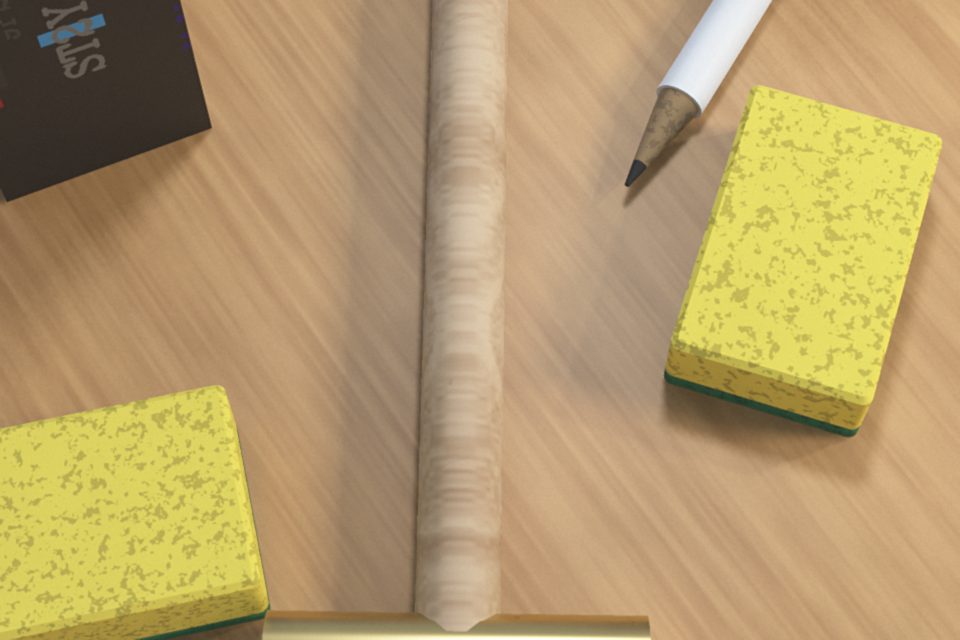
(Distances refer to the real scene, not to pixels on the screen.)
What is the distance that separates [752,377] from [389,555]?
121 mm

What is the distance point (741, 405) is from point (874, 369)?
0.047 meters

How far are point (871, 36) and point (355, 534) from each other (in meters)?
0.243

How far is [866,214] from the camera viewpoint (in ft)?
2.090

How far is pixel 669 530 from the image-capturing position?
2.062ft

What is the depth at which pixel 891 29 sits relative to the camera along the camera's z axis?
2.293 ft

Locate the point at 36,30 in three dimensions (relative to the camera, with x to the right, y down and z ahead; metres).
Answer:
(-0.127, -0.083, 0.596)

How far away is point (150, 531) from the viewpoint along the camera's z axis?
592 millimetres

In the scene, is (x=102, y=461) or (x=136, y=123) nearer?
(x=102, y=461)

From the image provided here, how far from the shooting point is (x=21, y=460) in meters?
0.600

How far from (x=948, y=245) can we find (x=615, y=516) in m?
0.142

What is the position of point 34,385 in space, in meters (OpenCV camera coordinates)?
(-0.139, 0.020, 0.648)

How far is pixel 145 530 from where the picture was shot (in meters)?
0.592

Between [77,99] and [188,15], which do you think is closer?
[77,99]

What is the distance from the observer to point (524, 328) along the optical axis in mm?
655

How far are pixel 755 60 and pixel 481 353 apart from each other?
150mm

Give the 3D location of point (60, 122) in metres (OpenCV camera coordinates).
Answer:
(-0.130, -0.061, 0.644)

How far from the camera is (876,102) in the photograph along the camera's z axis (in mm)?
688

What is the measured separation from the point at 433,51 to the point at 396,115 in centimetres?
2.6

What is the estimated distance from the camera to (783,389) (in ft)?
2.041
